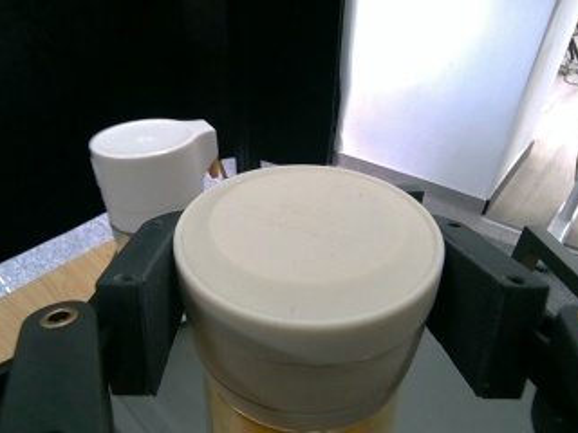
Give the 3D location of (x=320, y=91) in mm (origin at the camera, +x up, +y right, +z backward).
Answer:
(342, 84, -1077)

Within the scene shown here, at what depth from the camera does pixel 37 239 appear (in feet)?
3.290

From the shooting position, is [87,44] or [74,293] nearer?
[74,293]

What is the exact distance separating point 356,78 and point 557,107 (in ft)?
6.582

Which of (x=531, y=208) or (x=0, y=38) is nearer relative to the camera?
(x=0, y=38)

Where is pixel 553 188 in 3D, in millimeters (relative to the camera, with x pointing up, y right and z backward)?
(136, 1281, -1980)

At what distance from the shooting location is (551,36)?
1339 millimetres

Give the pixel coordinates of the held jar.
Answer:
(150, 172)

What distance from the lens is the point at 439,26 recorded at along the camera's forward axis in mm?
1383

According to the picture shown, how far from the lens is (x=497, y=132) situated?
4.811ft

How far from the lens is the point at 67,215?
104.1 centimetres

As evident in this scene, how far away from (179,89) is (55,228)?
1.719 ft

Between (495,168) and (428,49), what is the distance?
1.701 ft

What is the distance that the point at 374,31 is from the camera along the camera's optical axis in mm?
1517

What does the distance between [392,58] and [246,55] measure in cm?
71.3

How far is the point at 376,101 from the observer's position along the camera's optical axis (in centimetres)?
168.1

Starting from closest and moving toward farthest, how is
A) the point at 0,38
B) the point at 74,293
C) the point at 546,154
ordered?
the point at 74,293 < the point at 0,38 < the point at 546,154

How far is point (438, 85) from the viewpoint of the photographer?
149.8cm
